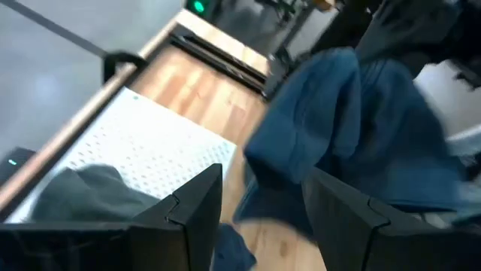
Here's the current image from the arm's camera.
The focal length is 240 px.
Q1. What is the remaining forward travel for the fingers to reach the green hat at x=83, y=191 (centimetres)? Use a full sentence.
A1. Counting only the direction the gripper points, the green hat at x=83, y=191 is ahead of the jaw tips by 14.2 centimetres.

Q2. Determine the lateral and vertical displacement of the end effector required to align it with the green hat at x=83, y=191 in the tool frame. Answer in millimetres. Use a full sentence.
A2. In gripper coordinates, pointing the fingers straight at the green hat at x=83, y=191 calls for a shift of 192 millimetres left and 97 millimetres down.

